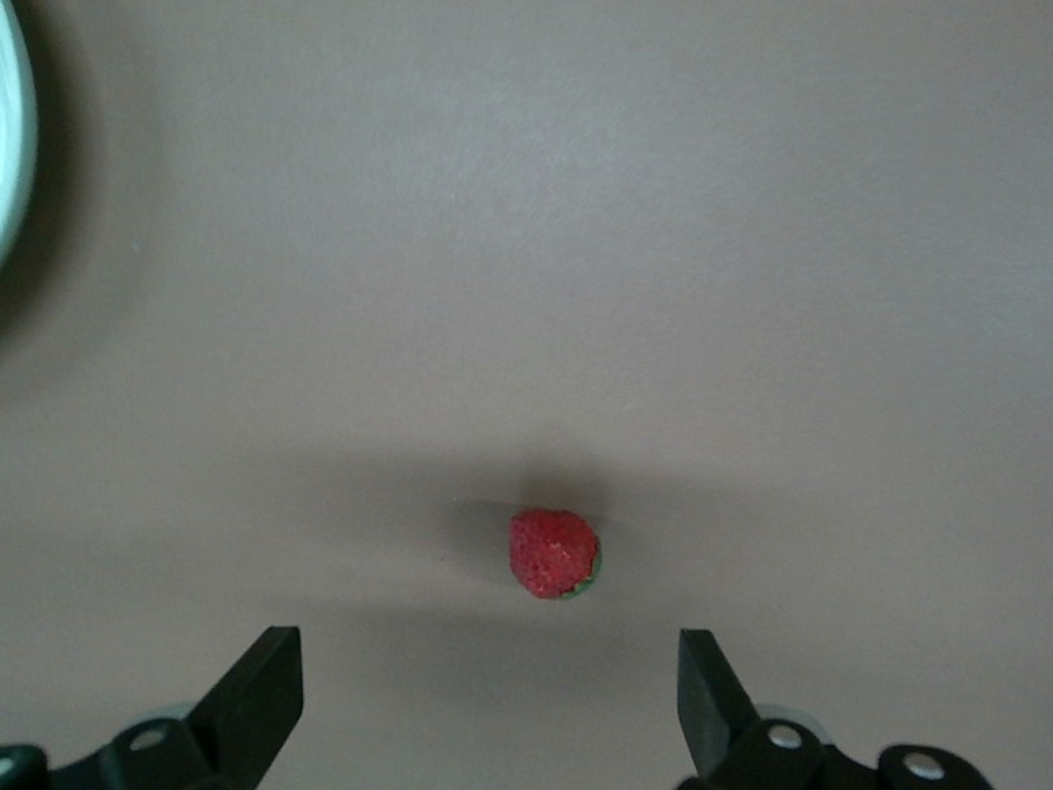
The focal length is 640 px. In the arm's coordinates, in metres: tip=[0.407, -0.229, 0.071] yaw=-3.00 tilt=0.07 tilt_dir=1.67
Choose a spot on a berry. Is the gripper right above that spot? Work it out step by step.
Berry: at (553, 552)
Spot straight below the gripper: (503, 548)
Offset right in the image ≈ 0.017 m
Offset up in the image ≈ 0.005 m
Image right, in the arm's axes = (cos(yaw), sin(yaw)) = (cos(-3.00), sin(-3.00)) = (-0.990, -0.141)
Image up, in the arm's axes = (-sin(yaw), cos(yaw)) = (0.141, -0.990)
Move = offset right · image right + offset up · image up = 0.017 · (-0.990, -0.141) + 0.005 · (0.141, -0.990) = (-0.016, -0.007) m
Target = tip + move = (0.407, -0.229) + (-0.016, -0.007) = (0.391, -0.236) m
Distance to move = √((-0.016)² + (-0.007)²) = 0.017 m
Lined up (within 0.02 m)? 0.017 < 0.02, so yes
